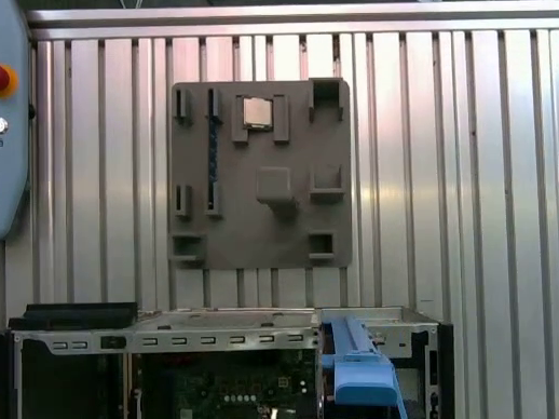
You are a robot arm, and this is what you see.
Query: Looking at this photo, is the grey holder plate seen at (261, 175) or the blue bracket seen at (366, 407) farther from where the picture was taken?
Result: I think the grey holder plate.
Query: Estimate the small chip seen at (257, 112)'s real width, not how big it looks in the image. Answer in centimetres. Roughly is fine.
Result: Maybe 3 cm.
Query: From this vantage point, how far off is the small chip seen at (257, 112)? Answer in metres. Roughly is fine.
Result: 0.49 m, roughly.
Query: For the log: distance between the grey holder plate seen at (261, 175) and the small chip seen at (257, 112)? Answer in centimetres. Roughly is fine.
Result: ~17 cm
